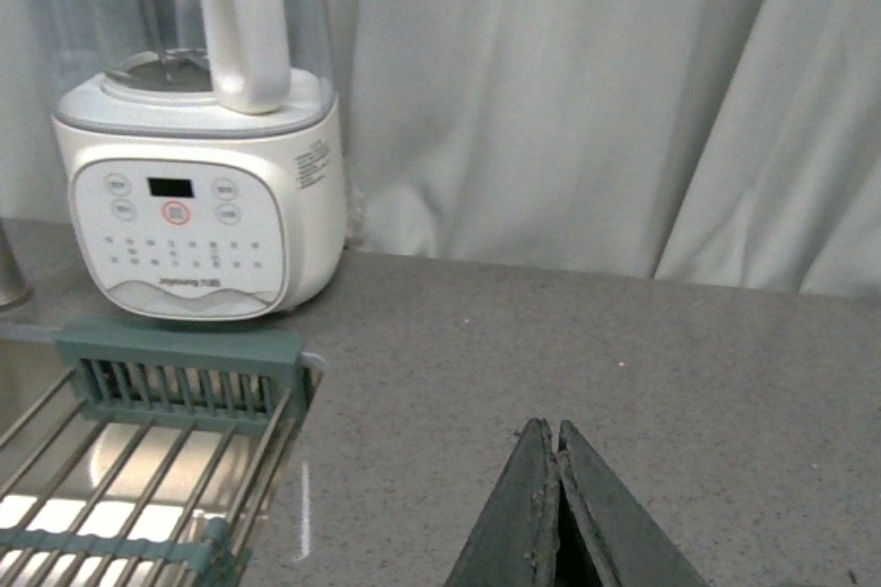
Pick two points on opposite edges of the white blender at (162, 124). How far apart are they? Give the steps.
True span ≈ 20.1 cm
Endpoints: (59, 137), (335, 104)
Span in pixels = √((335 - 59)² + (137 - 104)²) = 278 px
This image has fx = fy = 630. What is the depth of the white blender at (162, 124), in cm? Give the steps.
Depth = focal length · true span / span in pixels = 630 · 20.1 / 278 = 45.6 cm
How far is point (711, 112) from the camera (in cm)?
58.7
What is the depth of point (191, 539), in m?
0.44
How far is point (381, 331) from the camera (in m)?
0.56
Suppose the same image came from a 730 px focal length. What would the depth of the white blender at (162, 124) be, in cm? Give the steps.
Depth = focal length · true span / span in pixels = 730 · 20.1 / 278 = 52.8 cm
